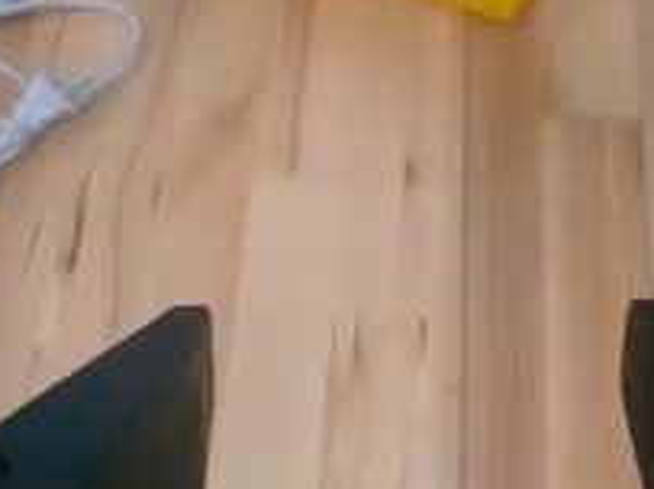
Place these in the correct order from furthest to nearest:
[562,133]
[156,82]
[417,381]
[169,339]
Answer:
[156,82] > [562,133] > [417,381] > [169,339]

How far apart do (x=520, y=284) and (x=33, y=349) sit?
213mm

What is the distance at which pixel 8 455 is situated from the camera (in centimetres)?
7.2

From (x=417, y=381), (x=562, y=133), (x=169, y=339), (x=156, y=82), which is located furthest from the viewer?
(x=156, y=82)

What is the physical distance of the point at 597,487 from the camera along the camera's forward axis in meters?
0.40

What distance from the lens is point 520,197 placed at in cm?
45.6

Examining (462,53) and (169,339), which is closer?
(169,339)

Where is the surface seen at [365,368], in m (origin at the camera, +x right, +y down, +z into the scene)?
(0.016, 0.050, 0.434)

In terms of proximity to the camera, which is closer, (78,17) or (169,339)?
(169,339)

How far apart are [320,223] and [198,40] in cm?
12.7

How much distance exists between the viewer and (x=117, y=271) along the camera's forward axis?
47.4 centimetres

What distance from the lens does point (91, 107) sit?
0.52 metres

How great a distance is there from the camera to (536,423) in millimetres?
412

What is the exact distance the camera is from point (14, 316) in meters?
0.47

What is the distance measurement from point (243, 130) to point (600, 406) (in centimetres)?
20.6

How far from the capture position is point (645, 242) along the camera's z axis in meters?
0.44

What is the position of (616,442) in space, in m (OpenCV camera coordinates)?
(0.111, 0.075, 0.404)

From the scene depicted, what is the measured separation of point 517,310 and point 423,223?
0.06 m

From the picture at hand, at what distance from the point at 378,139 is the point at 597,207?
0.10m

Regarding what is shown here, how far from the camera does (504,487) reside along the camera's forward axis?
1.323 ft

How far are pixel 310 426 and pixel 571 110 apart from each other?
7.24 inches

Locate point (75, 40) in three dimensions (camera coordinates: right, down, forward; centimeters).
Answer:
(-13.1, -10.7, 53.8)
